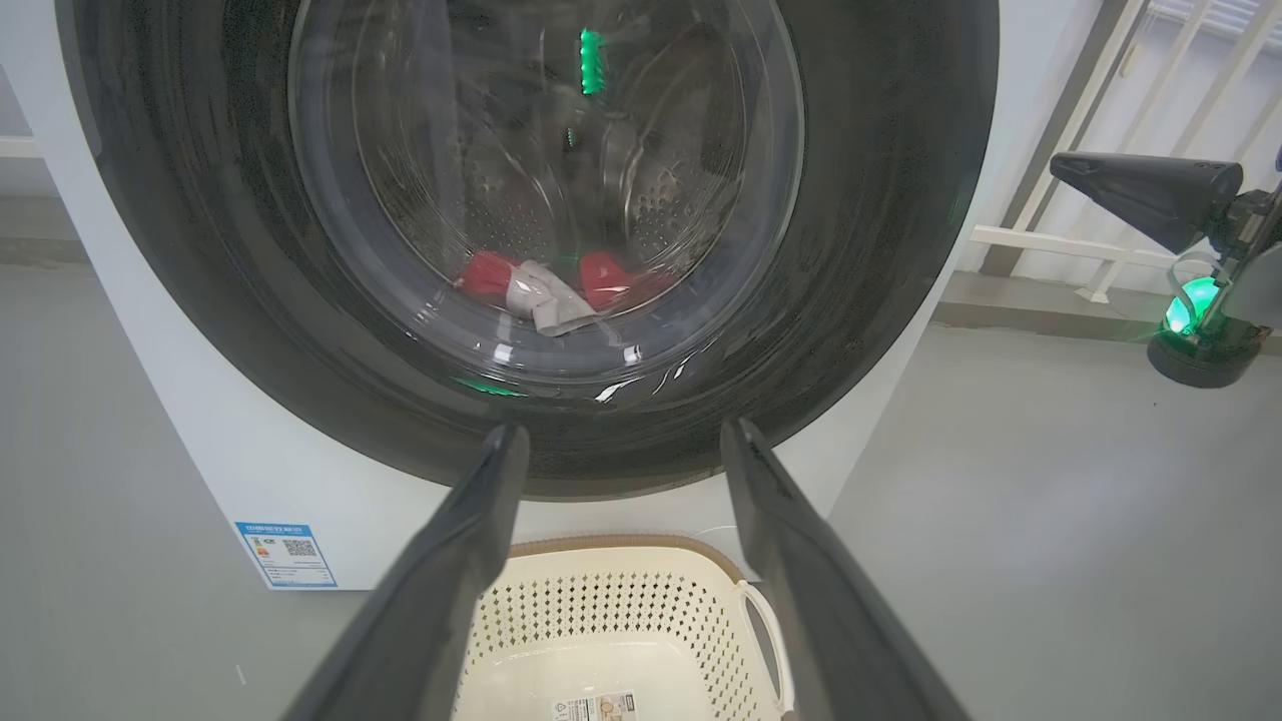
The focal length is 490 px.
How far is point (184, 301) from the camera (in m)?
0.267
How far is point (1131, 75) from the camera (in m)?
1.098
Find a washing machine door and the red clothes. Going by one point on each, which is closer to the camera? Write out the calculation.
Washing machine door: pixel (881, 251), depth ≈ 29.5 cm
Red clothes: pixel (601, 278), depth ≈ 41.7 cm
Depths: 29.5 < 41.7
Answer: washing machine door
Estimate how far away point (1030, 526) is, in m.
0.708
